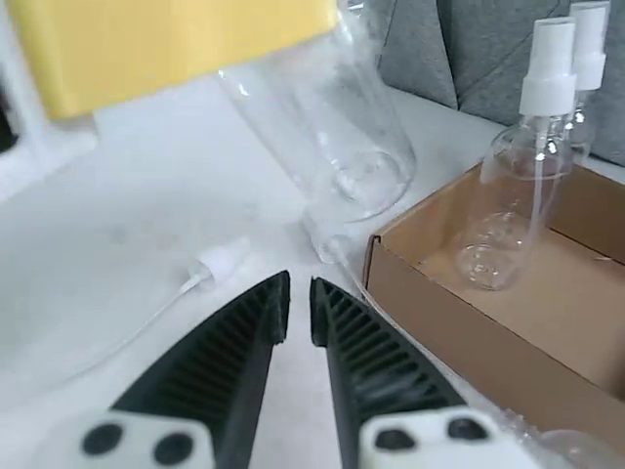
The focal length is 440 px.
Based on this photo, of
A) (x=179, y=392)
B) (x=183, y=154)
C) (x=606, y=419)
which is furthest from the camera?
(x=183, y=154)

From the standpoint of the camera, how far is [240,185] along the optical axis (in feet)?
1.205

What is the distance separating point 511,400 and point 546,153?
0.119 meters

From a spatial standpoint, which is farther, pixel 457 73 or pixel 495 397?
pixel 457 73

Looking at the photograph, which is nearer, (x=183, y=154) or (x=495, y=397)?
(x=495, y=397)

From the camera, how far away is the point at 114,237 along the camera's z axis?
0.308 meters

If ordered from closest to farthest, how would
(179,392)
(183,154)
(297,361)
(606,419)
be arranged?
(179,392) < (606,419) < (297,361) < (183,154)

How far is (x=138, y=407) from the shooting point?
0.082m

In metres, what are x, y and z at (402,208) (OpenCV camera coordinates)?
(0.067, -0.021, 0.359)

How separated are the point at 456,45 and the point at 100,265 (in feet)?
1.163

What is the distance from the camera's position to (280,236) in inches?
12.69

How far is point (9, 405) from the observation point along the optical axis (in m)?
0.212

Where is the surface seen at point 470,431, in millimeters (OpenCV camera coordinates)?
(26, 34, 77)

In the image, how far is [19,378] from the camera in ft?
0.729

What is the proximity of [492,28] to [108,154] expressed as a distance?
0.352 metres

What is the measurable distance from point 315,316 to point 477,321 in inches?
3.99

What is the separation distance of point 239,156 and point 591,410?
0.322 m

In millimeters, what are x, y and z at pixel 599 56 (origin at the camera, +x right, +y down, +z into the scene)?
(134, -86, 213)

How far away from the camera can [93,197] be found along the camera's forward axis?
1.122 ft

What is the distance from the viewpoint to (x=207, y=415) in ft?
0.270

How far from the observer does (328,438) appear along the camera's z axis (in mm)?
203

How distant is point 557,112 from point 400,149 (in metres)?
0.230
